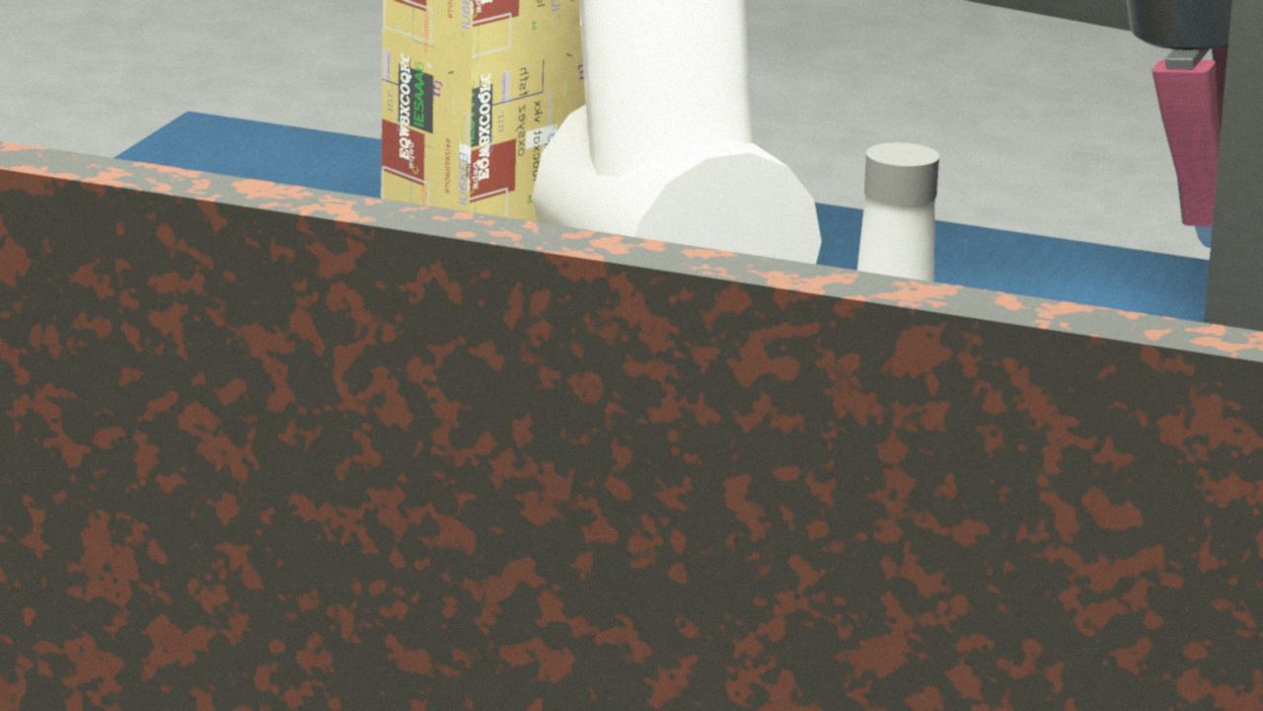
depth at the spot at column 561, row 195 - 188 centimetres.
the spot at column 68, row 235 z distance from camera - 103 centimetres.
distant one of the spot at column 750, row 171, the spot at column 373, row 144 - The spot at column 373, row 144.
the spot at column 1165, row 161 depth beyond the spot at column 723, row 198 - 253 centimetres.
